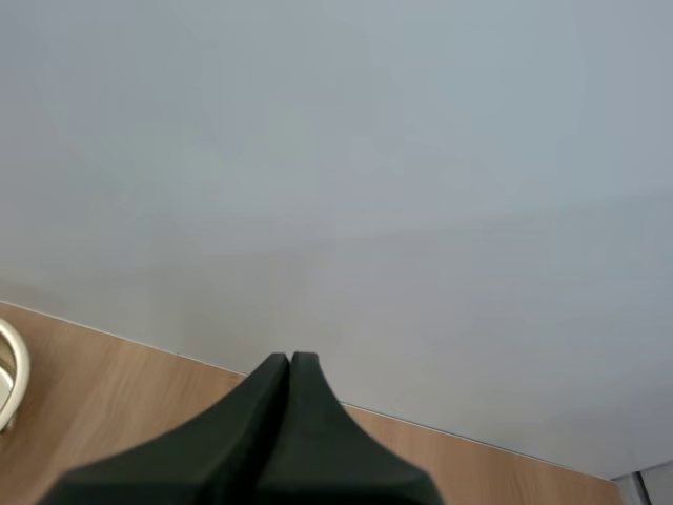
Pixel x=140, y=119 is 0.31 m above the work surface.
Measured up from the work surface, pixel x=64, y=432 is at 0.00 m.
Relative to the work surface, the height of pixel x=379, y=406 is 0.03 m.
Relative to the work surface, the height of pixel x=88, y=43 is 0.34 m.
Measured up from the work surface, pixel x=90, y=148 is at 0.27 m.
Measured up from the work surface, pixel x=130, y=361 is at 0.00 m.
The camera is 0.47 m above the work surface.
